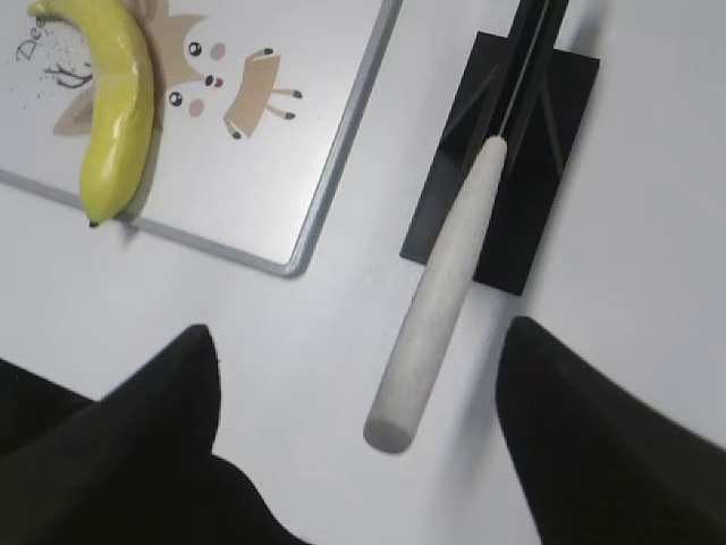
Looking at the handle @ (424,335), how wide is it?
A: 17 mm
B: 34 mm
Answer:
A: 17 mm
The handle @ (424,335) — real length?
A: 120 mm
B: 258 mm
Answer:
A: 120 mm
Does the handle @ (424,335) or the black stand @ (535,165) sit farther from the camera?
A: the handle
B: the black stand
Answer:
B: the black stand
